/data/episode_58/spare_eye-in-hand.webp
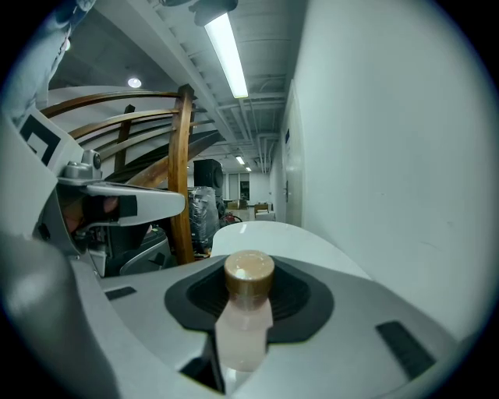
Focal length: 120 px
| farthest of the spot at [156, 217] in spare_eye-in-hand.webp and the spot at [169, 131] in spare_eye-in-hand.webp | The spot at [169, 131] in spare_eye-in-hand.webp. |
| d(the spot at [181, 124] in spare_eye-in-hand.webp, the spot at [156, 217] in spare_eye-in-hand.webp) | 1.295 meters. |
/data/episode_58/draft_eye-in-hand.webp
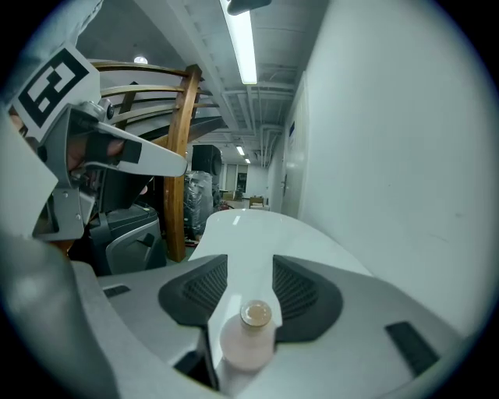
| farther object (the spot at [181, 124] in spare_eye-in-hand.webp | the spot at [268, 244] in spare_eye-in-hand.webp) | The spot at [181, 124] in spare_eye-in-hand.webp. |
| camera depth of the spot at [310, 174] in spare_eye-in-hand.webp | 0.765 meters. |
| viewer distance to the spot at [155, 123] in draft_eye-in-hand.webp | 1.717 meters. |
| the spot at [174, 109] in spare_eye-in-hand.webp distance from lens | 0.873 meters. |
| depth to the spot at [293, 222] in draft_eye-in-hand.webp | 0.683 meters. |
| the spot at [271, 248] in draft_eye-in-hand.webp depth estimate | 0.397 meters. |
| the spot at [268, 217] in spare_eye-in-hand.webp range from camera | 3.762 meters. |
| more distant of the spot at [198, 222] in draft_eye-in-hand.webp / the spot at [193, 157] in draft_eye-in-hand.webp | The spot at [193, 157] in draft_eye-in-hand.webp. |
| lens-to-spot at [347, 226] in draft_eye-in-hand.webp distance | 0.371 meters. |
